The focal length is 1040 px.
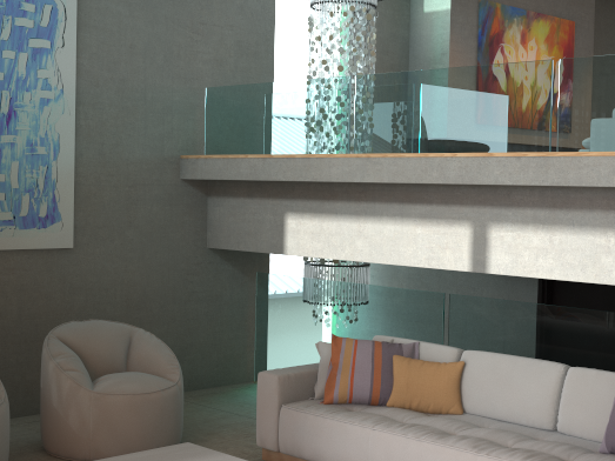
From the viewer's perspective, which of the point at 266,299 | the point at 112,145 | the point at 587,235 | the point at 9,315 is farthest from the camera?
the point at 266,299

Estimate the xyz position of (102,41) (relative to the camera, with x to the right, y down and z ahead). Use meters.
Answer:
(-1.57, -1.45, 7.99)

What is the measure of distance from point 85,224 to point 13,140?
87 cm

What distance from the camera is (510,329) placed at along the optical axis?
7193 millimetres

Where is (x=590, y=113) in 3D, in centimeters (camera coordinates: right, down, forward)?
(166, -69, 606)

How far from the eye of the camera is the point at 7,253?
752 cm

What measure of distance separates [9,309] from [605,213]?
422 centimetres

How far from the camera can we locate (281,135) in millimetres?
7980

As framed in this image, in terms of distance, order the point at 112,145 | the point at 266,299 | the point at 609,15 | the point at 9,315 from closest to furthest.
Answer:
the point at 9,315 → the point at 112,145 → the point at 266,299 → the point at 609,15

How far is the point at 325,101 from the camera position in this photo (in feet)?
25.1

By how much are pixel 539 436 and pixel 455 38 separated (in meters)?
5.37

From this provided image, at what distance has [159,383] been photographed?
6.67m

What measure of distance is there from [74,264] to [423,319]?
2669 millimetres

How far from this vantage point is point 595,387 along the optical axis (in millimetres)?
5671

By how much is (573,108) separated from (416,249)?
1.55m

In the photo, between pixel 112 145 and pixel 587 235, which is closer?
pixel 587 235

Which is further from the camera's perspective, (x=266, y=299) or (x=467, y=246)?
(x=266, y=299)

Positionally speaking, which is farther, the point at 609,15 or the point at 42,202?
the point at 609,15

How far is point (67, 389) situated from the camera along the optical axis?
6450 mm

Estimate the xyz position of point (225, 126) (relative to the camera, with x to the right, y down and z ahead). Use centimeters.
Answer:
(-67, -85, 846)

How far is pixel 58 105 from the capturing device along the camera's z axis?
303 inches

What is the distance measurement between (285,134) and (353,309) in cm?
150

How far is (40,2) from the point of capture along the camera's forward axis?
298 inches
